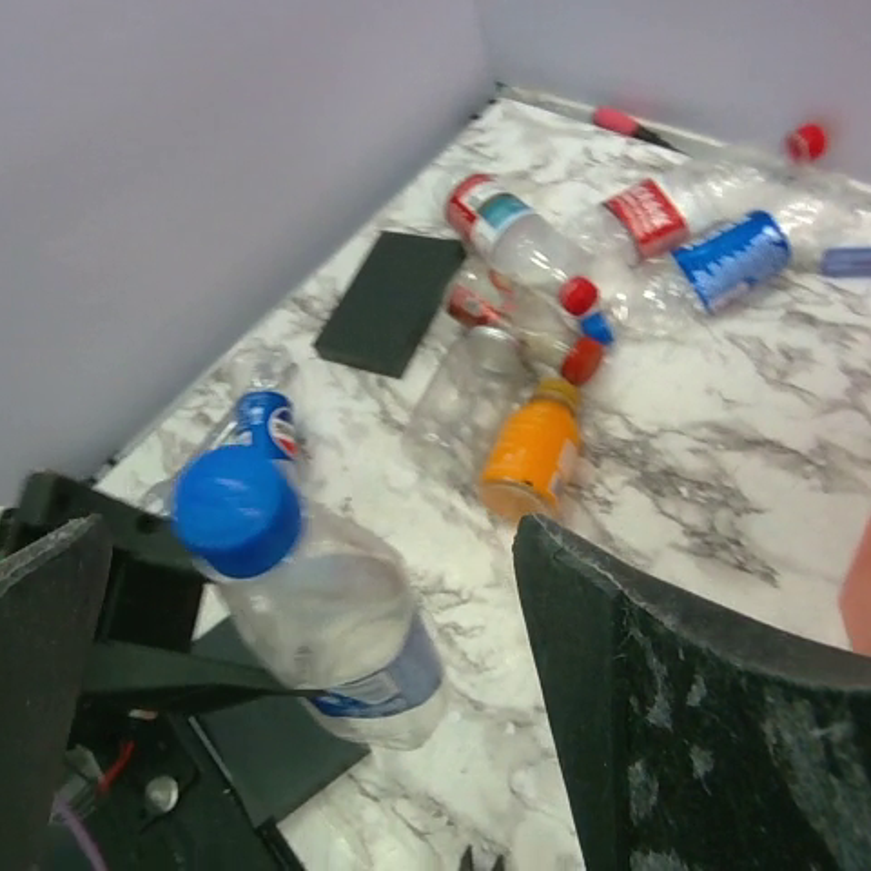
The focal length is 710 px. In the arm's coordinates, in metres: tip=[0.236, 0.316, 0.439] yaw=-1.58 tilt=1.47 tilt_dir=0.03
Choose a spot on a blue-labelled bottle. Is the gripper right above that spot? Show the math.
Blue-labelled bottle: at (316, 590)
Spot straight below the gripper: (545, 798)
Error right in the picture: about -0.016 m
Error up in the picture: about 0.007 m
Picture right, in the arm's axes = (cos(yaw), sin(yaw)) = (cos(-1.58), sin(-1.58)) = (-0.009, -1.000)
Picture up, in the arm's axes = (-sin(yaw), cos(yaw)) = (1.000, -0.009)
Move = error right * picture right + error up * picture up = -0.016 * (-0.009, -1.000) + 0.007 * (1.000, -0.009) = (0.007, 0.016) m
New position = tip + move = (0.236, 0.316) + (0.007, 0.016) = (0.243, 0.332) m
Length of the move = sqrt(0.007^2 + 0.016^2) = 0.017 m
Lined up (within 0.02 m)? 0.017 < 0.02, so yes
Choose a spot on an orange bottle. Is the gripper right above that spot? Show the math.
Orange bottle: at (534, 454)
Spot straight below the gripper: (545, 798)
Error right in the picture: about 0.037 m
Error up in the picture: about 0.225 m
Picture right, in the arm's axes = (cos(yaw), sin(yaw)) = (cos(-1.58), sin(-1.58)) = (-0.009, -1.000)
Picture up, in the arm's axes = (-sin(yaw), cos(yaw)) = (1.000, -0.009)
Move = error right * picture right + error up * picture up = 0.037 * (-0.009, -1.000) + 0.225 * (1.000, -0.009) = (0.225, -0.039) m
New position = tip + move = (0.236, 0.316) + (0.225, -0.039) = (0.461, 0.277) m
Length of the move = sqrt(0.225^2 + (-0.039)^2) = 0.228 m
Lined up (within 0.02 m)? 0.228 >= 0.02, so no
